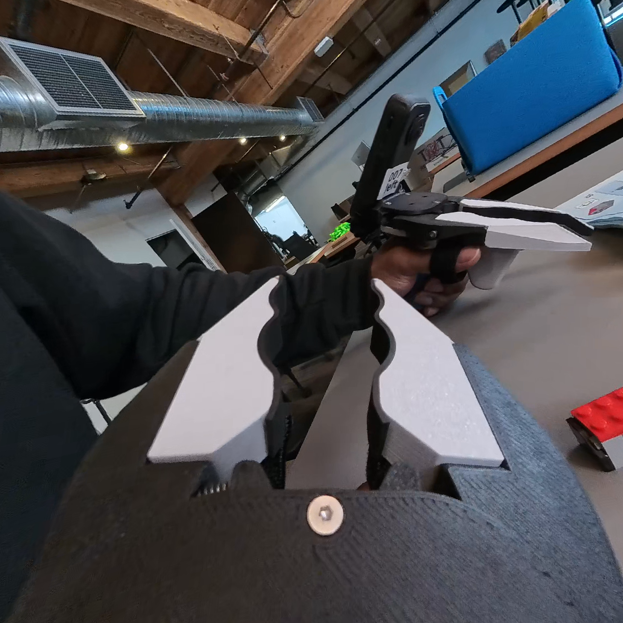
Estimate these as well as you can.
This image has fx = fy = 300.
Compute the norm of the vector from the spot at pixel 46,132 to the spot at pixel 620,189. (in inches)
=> 121.2in.
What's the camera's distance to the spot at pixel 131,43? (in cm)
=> 305.9cm.
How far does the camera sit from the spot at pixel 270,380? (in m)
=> 0.081m.
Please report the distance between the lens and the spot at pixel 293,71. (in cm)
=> 411.4cm.
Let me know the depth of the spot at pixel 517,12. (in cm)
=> 445.4cm.
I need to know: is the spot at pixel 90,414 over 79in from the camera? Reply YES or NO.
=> YES.
